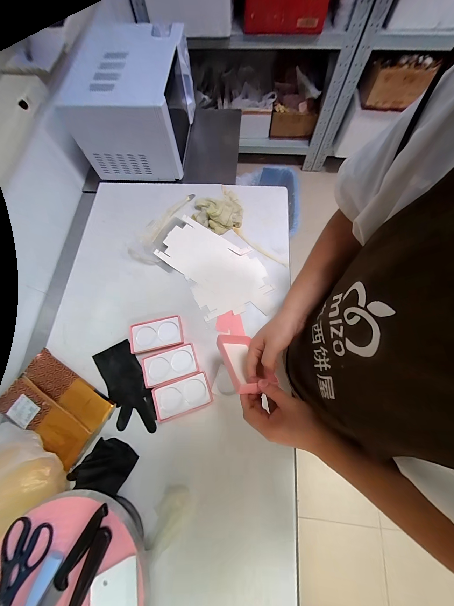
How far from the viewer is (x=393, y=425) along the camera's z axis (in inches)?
8.09

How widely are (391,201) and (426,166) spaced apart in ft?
0.136

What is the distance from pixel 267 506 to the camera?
51.3 centimetres

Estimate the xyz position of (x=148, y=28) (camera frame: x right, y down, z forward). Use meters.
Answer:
(-0.252, -0.883, 0.682)

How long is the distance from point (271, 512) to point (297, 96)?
6.896 ft

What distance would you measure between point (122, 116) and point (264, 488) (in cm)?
109.3

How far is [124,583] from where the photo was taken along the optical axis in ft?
1.175

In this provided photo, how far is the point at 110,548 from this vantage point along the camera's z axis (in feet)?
1.188

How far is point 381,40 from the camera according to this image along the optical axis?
1.037 m

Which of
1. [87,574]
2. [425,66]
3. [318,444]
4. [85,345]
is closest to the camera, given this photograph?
[318,444]

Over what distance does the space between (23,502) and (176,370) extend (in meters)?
0.389

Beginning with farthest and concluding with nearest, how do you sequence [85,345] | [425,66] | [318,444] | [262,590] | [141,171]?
[425,66], [141,171], [85,345], [262,590], [318,444]

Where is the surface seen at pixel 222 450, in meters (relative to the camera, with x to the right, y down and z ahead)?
(-0.011, 0.389, 0.558)

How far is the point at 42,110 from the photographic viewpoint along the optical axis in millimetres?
630

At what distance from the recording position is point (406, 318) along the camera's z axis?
0.196 meters

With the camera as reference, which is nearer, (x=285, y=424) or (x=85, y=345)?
(x=285, y=424)

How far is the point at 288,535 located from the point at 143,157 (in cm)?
115.5

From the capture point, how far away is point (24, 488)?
0.444 meters

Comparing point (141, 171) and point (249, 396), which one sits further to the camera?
point (141, 171)

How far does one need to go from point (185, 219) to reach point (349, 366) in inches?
25.98

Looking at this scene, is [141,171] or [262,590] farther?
[141,171]

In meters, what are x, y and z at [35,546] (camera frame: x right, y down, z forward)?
(-0.333, 0.422, 0.369)

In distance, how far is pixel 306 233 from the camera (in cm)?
142.2
